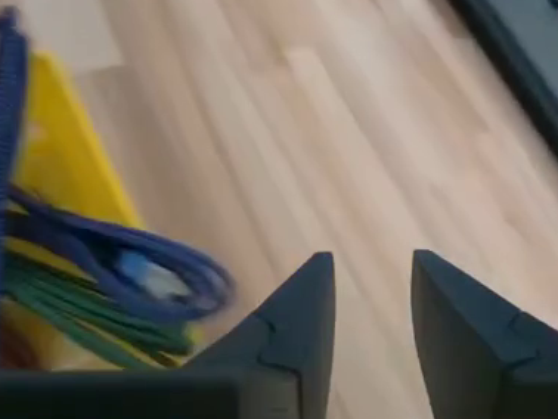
Operator question: is the yellow basket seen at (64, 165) to the gripper's left in this view? yes
In gripper-forward terms, how far away is the yellow basket from the tips? A rough figure will do. Answer in a sentence. The forward distance from the fingertips along the gripper's pointing direction to the yellow basket is 13 cm.
